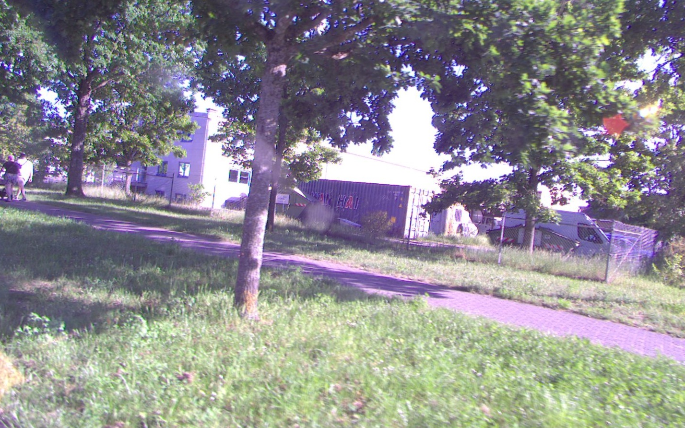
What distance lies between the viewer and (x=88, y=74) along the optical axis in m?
22.3

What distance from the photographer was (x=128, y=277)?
709 cm

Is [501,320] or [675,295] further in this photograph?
[675,295]

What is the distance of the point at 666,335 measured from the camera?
6745 mm

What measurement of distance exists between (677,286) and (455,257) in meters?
6.53

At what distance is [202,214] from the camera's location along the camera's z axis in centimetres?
2244

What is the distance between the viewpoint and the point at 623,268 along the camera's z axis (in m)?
13.7

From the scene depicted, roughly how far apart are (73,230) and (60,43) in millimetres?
6311

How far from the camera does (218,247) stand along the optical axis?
1133 centimetres

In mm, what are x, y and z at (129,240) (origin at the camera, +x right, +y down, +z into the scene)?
(-4492, 546, 10346)

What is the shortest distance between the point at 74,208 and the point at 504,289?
1531 cm

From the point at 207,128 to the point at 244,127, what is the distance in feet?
67.0

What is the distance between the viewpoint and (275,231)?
1724 centimetres

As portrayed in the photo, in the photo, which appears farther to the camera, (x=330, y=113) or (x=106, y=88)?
(x=106, y=88)

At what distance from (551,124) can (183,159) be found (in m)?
37.6

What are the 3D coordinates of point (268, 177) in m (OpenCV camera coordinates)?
(-0.78, -0.37, 5.18)

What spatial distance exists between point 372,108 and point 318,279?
113 inches

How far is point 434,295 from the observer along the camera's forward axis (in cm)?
792

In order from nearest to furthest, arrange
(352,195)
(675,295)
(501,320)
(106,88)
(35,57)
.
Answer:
(501,320)
(675,295)
(35,57)
(106,88)
(352,195)

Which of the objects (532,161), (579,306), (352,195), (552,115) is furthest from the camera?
(352,195)

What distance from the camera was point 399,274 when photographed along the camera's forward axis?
9788 millimetres

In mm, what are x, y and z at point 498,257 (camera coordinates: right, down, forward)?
(5028, 1364, 14890)

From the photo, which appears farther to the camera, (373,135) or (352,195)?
(352,195)
